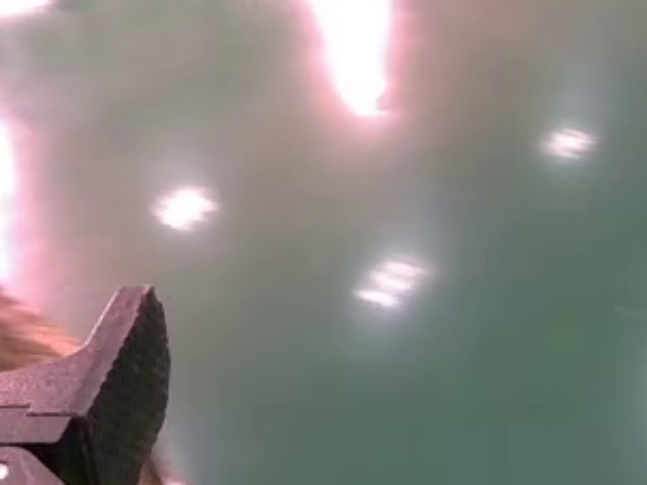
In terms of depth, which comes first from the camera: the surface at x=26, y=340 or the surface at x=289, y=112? It looks like the surface at x=26, y=340 is nearer.
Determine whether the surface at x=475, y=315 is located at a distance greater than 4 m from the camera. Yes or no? No.
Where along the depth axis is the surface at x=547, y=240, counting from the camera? It's roughly 1.87 m from the lens.
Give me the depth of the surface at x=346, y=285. The depth is 1.86 m.
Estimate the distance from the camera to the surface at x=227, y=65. Its depth is about 2.78 m.
